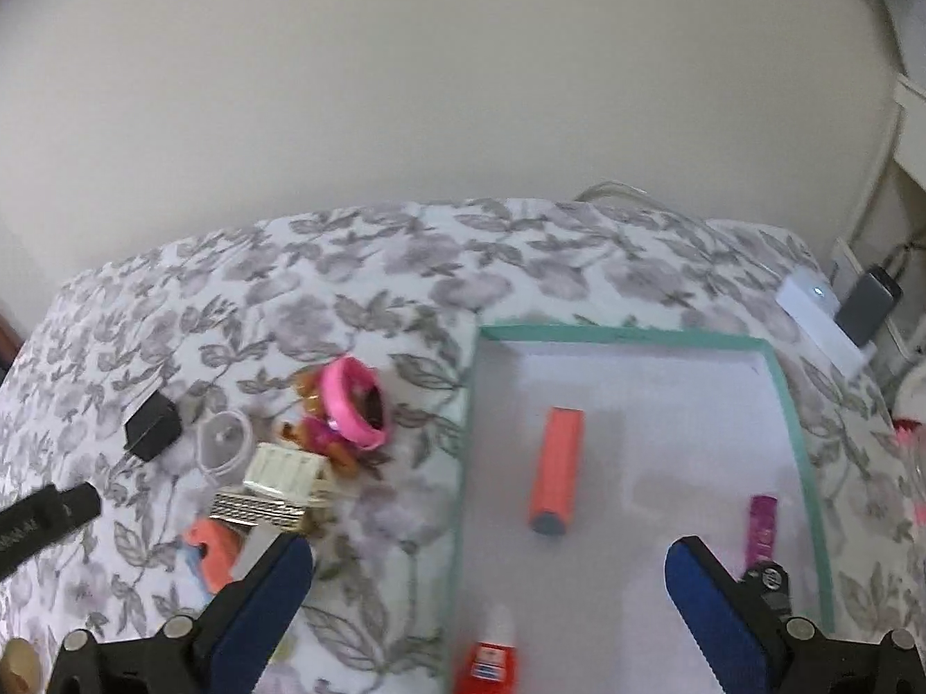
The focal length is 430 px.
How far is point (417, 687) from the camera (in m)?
0.202
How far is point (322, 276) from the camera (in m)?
0.387
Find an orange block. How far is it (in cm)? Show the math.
Location: (556, 478)
Endpoints: (547, 533), (565, 408)
Size in pixels = √((565 − 547)² + (533 − 408)²) = 126 px
Actual size ≈ 7.0 cm
Distance from the camera = focal length × actual size ÷ size in pixels = 430 × 7.0 ÷ 126 = 23.9 cm
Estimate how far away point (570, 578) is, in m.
0.229
